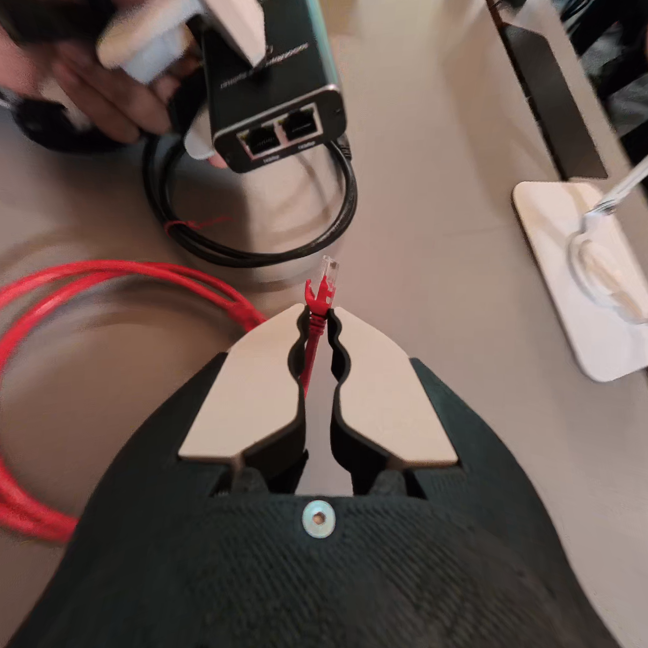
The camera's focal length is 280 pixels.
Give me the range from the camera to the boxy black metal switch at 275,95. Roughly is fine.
10cm
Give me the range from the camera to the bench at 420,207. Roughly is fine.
27cm
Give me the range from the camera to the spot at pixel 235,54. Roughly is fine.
11cm
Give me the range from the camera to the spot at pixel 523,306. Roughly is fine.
28cm
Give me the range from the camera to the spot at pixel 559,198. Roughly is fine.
34cm
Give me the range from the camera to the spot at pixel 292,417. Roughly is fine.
7cm
